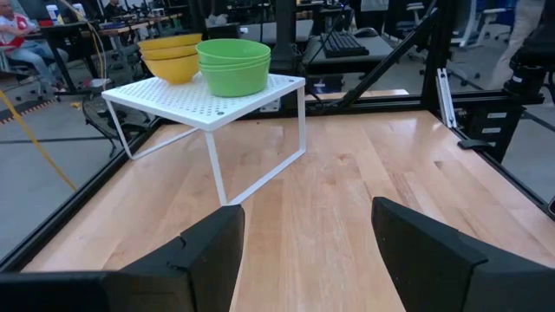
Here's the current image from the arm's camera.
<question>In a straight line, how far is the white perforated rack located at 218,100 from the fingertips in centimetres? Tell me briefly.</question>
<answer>37.1 centimeters away.</answer>
